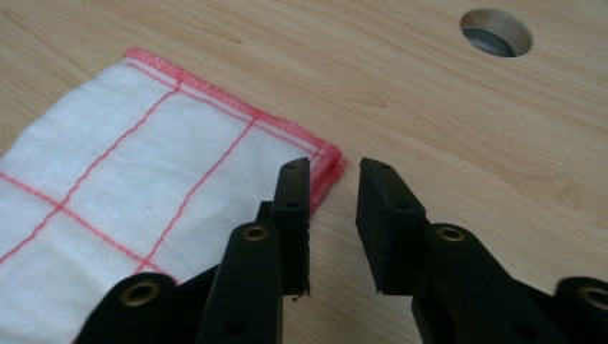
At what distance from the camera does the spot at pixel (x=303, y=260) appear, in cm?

8.1

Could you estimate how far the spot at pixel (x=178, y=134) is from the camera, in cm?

16.4

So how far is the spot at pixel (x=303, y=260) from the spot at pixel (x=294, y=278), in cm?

0.6

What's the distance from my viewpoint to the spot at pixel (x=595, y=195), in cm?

16.0

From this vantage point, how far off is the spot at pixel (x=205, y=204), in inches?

5.8

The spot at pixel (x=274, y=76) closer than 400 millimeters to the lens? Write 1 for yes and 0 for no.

1

